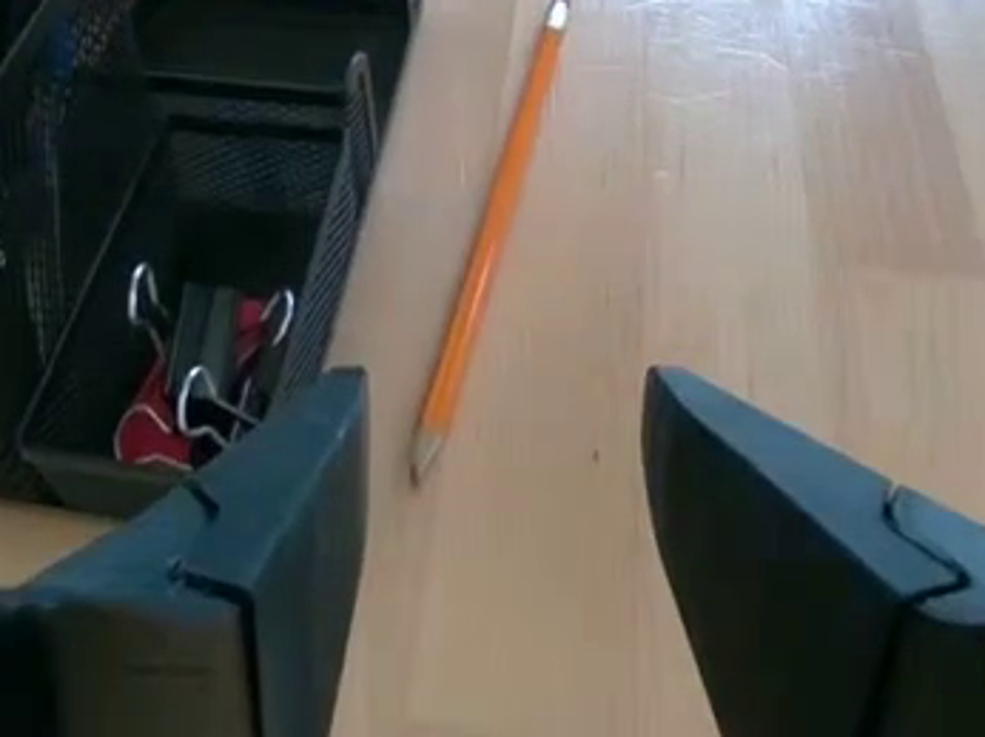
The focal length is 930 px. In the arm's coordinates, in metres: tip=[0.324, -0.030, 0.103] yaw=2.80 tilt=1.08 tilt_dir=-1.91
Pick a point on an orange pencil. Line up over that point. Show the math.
Orange pencil: pixel (513, 166)
Going straight down, the gripper lands at: (458, 701)
Gap right in the picture ≈ 0.022 m
Gap up in the picture ≈ 0.151 m
Picture right, in the arm's axes = (cos(yaw), sin(yaw)) = (cos(2.80), sin(2.80)) = (-0.942, 0.335)
Picture up, in the arm's axes = (-sin(yaw), cos(yaw)) = (-0.335, -0.942)
Move = gap right · picture right + gap up · picture up = 0.022 · (-0.942, 0.335) + 0.151 · (-0.335, -0.942) = (-0.071, -0.135) m
Target = tip + move = (0.324, -0.030) + (-0.071, -0.135) = (0.253, -0.165) m
Distance to move = √((-0.071)² + (-0.135)²) = 0.153 m
Already lined up (within 0.02 m)? 0.153 ≥ 0.02, so no
